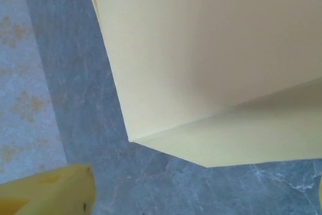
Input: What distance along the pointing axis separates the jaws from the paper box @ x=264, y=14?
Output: 0.7 centimeters.
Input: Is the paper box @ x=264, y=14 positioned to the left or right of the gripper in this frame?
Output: Easy: right.
